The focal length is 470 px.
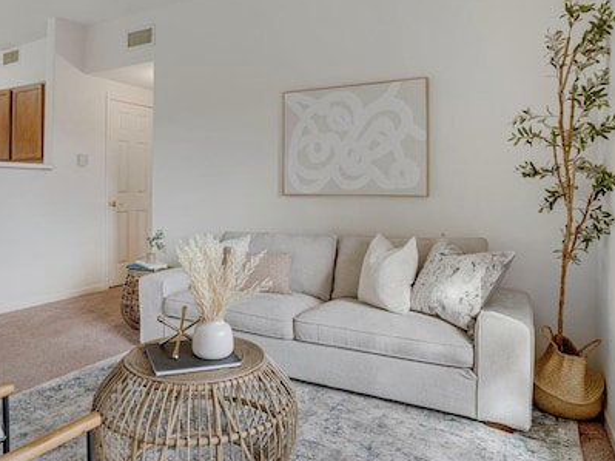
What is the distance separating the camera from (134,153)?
538 cm

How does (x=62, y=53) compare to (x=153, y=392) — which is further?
(x=62, y=53)

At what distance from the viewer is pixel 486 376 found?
2350mm

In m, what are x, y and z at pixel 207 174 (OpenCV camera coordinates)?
(-0.89, -0.49, 3.99)

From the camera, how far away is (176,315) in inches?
117

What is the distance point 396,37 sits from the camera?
3277 millimetres

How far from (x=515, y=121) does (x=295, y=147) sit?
1.48 metres

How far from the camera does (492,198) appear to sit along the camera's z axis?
3096 millimetres

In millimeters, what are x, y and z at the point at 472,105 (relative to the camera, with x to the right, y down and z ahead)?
(1028, -804, 3104)

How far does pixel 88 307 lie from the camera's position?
14.2ft

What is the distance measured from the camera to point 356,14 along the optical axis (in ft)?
11.1

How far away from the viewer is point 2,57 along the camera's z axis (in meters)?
5.06

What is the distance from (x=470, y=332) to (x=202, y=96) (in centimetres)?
281

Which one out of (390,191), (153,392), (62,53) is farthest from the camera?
(62,53)

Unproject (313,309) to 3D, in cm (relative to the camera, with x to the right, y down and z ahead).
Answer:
(2, 46, 286)

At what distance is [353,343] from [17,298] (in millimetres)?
3447

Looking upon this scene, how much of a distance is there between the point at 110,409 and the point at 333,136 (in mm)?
2458

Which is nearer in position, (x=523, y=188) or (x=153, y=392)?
(x=153, y=392)

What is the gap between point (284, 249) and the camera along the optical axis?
10.9 ft

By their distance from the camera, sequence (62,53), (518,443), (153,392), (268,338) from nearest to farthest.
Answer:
(153,392), (518,443), (268,338), (62,53)

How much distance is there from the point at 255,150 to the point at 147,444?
2.67m

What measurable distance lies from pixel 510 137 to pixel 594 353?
1296 millimetres

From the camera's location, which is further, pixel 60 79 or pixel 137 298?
pixel 60 79
